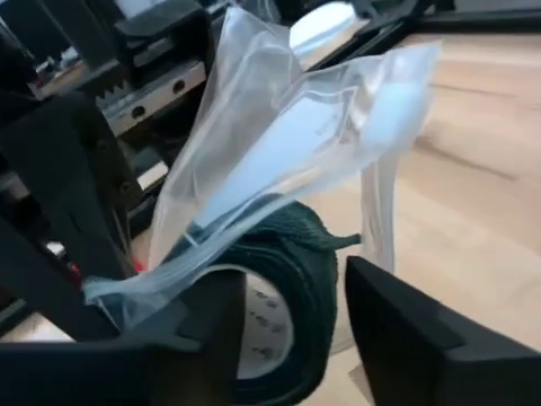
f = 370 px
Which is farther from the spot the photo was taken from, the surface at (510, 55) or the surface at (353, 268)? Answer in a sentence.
The surface at (510, 55), it's more distant.
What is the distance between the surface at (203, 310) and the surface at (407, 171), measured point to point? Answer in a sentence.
It comes to 289 millimeters.
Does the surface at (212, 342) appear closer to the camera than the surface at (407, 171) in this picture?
Yep
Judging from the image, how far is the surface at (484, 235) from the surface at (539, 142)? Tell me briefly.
Roughly 96 millimeters.
